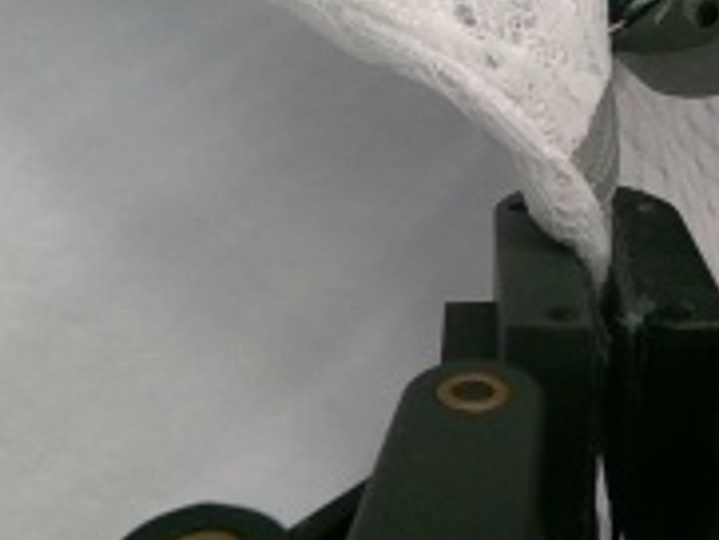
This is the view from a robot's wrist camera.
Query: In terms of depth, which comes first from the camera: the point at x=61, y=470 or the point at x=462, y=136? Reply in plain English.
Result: When the point at x=61, y=470 and the point at x=462, y=136 are compared by distance to the camera, the closer is the point at x=61, y=470.
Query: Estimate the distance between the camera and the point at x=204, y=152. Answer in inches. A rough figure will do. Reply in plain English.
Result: The z-distance from the camera to the point at x=204, y=152 is 5 in.
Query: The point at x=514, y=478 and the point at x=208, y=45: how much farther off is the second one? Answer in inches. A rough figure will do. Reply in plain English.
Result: From the camera, the point at x=208, y=45 is more distant than the point at x=514, y=478 by 3 in.
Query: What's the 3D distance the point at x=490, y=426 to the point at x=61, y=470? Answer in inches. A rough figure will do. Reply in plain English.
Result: Between the point at x=490, y=426 and the point at x=61, y=470, the distance is 3 in.
